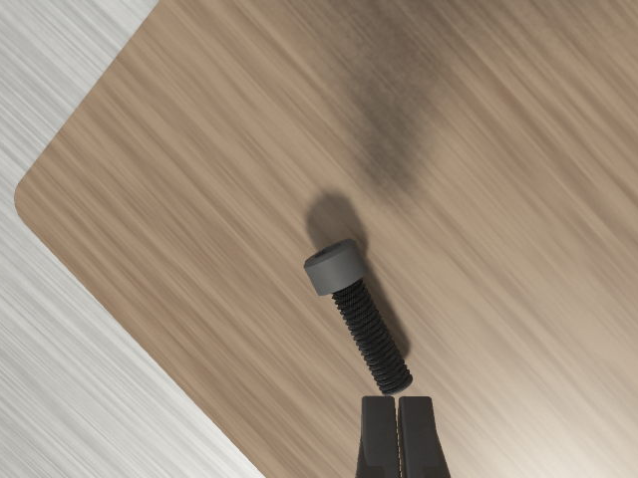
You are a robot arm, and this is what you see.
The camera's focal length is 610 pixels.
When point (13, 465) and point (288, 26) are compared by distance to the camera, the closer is point (288, 26).
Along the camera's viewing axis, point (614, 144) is one hundred forty-three millimetres out.
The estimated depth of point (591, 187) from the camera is one hundred forty-seven millimetres.
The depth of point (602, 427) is one hundred sixty-two millimetres.
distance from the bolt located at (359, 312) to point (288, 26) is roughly seventy-six millimetres
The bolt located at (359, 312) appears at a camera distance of one hundred sixty millimetres.
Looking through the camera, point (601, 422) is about one hundred sixty-one millimetres away.
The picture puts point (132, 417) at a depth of two hundred six millimetres.
